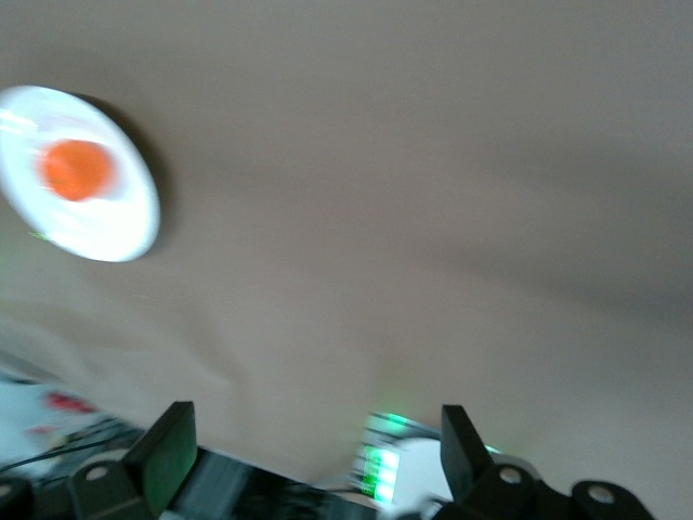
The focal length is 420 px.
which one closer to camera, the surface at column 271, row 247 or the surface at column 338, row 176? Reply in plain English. Looking at the surface at column 271, row 247 and the surface at column 338, row 176, the camera sits closer to the surface at column 338, row 176.
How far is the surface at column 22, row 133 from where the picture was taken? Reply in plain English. Measured from the camera, the surface at column 22, row 133 is 50.9 cm away.
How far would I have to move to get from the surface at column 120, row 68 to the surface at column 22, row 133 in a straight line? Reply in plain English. The actual distance between the surface at column 120, row 68 and the surface at column 22, row 133 is close to 16.6 cm.
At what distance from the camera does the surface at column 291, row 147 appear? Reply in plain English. Seen from the camera, the surface at column 291, row 147 lies at a depth of 45.2 cm.
